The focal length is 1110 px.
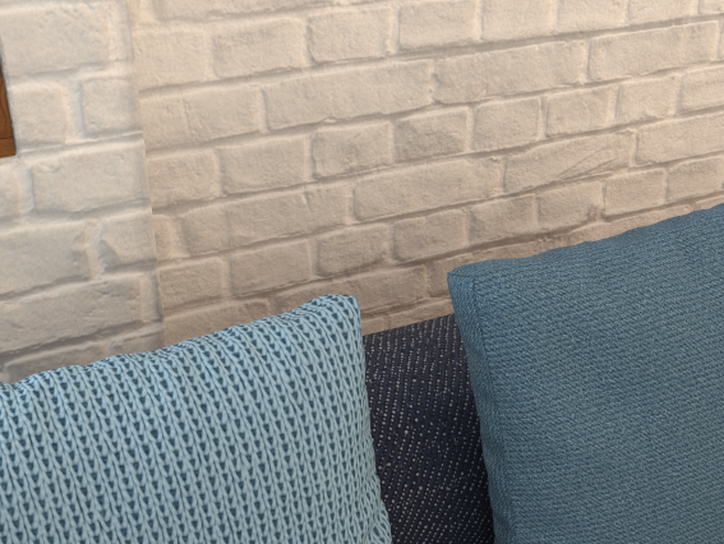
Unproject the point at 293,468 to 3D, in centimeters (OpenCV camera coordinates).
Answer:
(-6, 17, 98)

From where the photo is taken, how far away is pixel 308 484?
0.99 metres

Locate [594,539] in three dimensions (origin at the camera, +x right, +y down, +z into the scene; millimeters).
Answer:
(250, 284, 1168)

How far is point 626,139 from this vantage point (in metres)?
1.82

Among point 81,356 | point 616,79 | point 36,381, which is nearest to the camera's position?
point 36,381

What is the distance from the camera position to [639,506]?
1.18 metres

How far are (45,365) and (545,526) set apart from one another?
0.60m

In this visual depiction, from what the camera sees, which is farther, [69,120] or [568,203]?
[568,203]

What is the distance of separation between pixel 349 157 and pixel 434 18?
0.21 meters

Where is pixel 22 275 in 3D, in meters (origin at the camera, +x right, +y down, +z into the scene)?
(-0.37, 0.00, 1.24)

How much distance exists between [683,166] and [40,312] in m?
1.12

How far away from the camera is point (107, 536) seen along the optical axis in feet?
2.99

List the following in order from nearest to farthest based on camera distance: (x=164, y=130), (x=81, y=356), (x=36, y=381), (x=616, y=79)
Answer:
(x=36, y=381)
(x=81, y=356)
(x=164, y=130)
(x=616, y=79)

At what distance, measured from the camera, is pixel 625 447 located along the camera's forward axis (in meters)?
1.16

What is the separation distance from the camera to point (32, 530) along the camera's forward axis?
89 cm

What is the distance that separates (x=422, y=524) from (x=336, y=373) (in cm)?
29

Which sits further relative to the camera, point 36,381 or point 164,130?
point 164,130

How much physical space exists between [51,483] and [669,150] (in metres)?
1.28

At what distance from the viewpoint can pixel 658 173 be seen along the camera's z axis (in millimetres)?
1880

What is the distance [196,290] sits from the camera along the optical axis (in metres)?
1.55

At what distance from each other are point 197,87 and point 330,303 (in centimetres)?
49

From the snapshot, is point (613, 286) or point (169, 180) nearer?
point (613, 286)

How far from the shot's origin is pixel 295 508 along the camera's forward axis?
0.98 metres
